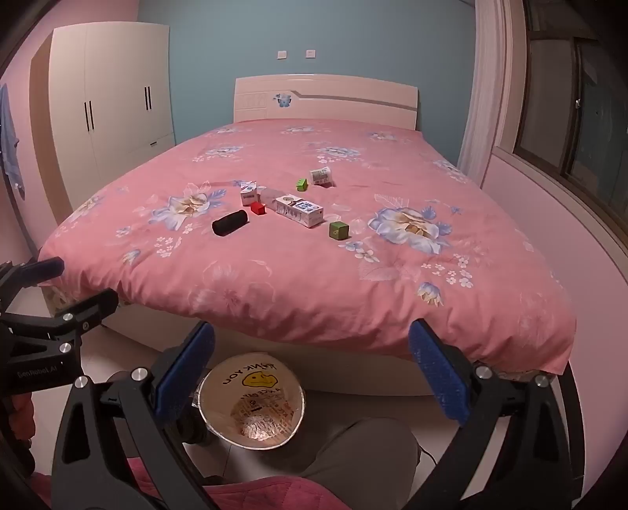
### Straight-line distance, point x=509, y=173 to the black roll at pixel x=230, y=223?
A) 97 cm B) 372 cm C) 730 cm D) 189 cm
D

### Between the black roll at pixel x=230, y=223 and the printed bag at pixel x=253, y=400, which is further from where the shot was taken?
A) the black roll B) the printed bag
B

### The long milk carton at pixel x=299, y=211 or the tipped cup at pixel x=321, y=175, farther from camera?
A) the long milk carton B) the tipped cup
B

### i need the depth for the small carton at pixel x=249, y=193
A) 109 cm B) 33 cm C) 60 cm D) 199 cm
C

